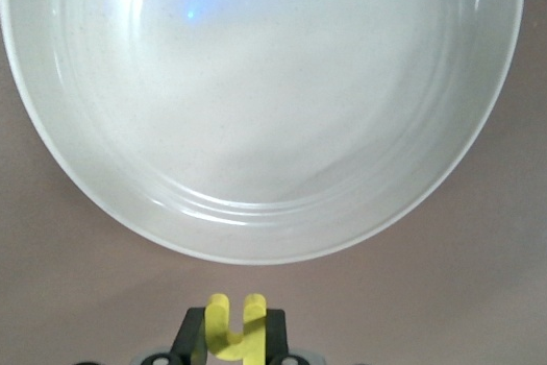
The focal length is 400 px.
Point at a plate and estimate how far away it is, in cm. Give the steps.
Pixel: (257, 97)
Endpoints: (23, 100), (494, 100)
Size in the image = 494 - 23 = 471 px
Real size ≈ 19.4 cm
Depth = focal length * real size / size in the image = 400 * 19.4 / 471 = 16.5 cm
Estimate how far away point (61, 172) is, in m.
0.186
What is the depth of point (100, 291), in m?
0.218
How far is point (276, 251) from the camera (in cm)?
20.1
